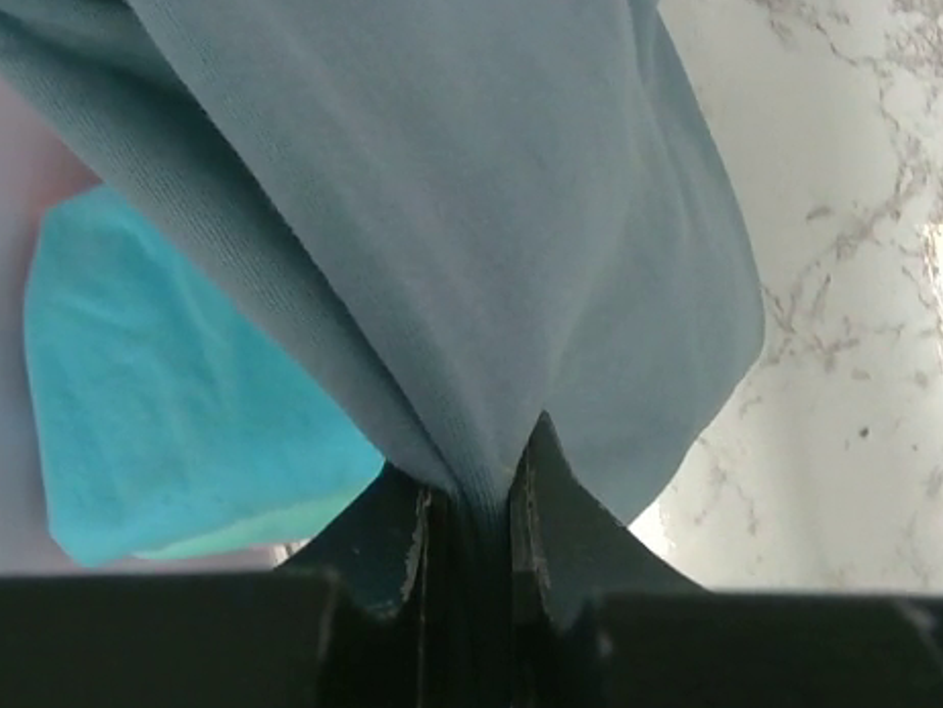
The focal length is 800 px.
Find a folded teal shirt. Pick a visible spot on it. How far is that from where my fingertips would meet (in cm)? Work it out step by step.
Where the fingertips would meet: pixel (484, 418), depth ≈ 14.9 cm
Folded teal shirt: pixel (156, 417), depth ≈ 36.9 cm
Forward = object depth - fingertip depth = 36.9 - 14.9 = 22.0 cm
Right of the fingertips ≈ -15.4 cm
Down from the fingertips ≈ 2.7 cm
Distance = √(forward² + right² + down²) = √(22.0² + (-15.4)² + 2.7²) = 27.0 cm
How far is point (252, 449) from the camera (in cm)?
35.7
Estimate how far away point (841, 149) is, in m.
0.421
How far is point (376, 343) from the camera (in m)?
0.101
